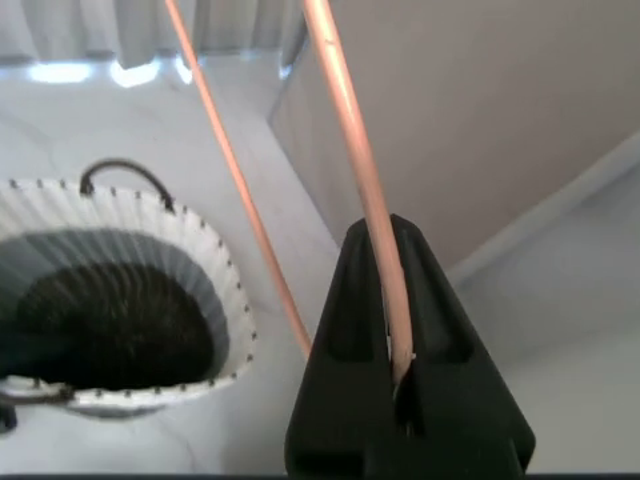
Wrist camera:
From the lens, the surface at [14, 215] is about 75.2cm away.
The surface at [431, 160] is at a depth of 103.1cm.
Looking through the camera, the surface at [275, 131] is about 151.7cm away.
